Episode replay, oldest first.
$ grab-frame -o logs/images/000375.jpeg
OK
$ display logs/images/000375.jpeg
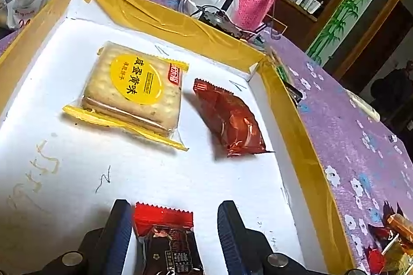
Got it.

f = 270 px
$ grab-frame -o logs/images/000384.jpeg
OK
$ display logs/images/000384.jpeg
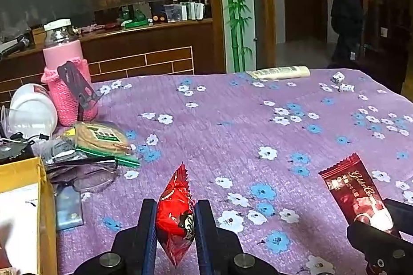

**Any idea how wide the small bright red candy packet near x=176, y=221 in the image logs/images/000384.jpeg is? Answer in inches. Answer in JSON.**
{"estimate_in": 0.6}

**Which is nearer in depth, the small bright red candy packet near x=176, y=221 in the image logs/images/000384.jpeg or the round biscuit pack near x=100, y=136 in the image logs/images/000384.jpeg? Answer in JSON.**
{"estimate": "small bright red candy packet"}

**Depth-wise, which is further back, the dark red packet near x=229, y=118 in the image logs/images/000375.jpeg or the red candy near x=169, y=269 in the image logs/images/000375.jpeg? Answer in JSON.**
{"estimate": "dark red packet"}

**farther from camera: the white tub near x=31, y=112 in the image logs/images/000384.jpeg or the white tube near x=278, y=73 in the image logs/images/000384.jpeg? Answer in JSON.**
{"estimate": "white tube"}

